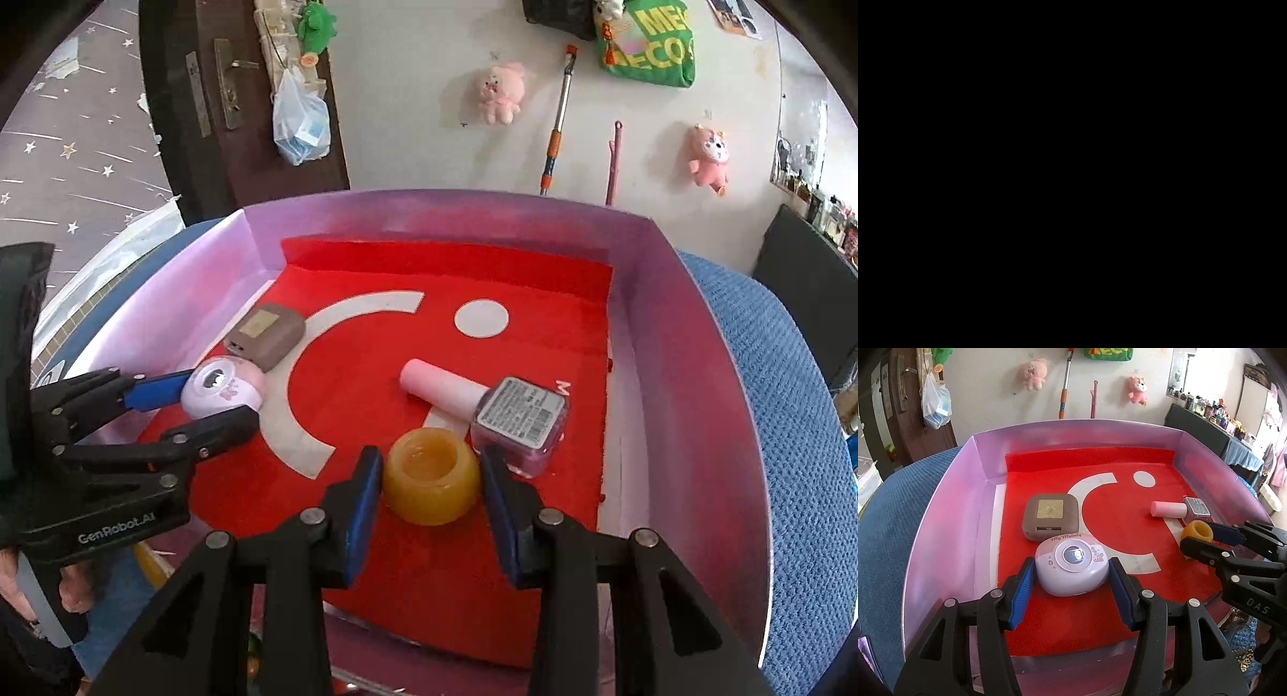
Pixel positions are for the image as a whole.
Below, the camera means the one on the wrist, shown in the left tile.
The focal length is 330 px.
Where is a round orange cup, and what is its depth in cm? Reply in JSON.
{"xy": [432, 482], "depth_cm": 10.1}
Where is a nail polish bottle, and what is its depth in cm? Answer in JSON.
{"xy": [517, 420], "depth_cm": 12.5}
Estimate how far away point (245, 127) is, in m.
0.527
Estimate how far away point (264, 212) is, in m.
0.226
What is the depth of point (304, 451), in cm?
14.8
